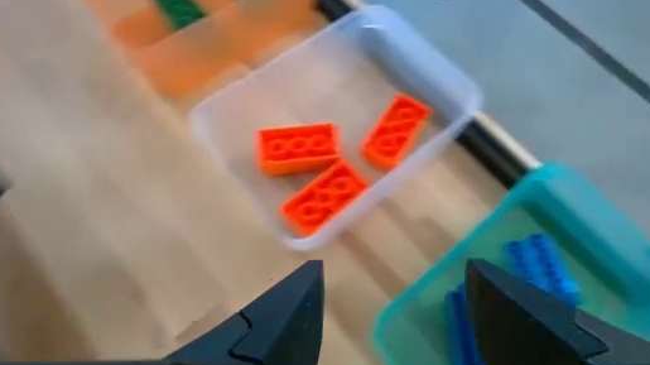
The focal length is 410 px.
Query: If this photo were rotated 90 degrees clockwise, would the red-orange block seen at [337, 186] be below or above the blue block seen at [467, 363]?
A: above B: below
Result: A
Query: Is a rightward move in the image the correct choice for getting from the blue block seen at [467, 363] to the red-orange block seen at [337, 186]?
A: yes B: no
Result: B
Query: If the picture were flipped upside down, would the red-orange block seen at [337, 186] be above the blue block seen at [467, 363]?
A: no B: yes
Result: A
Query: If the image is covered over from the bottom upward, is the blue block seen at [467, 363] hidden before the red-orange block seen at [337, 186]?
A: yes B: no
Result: A
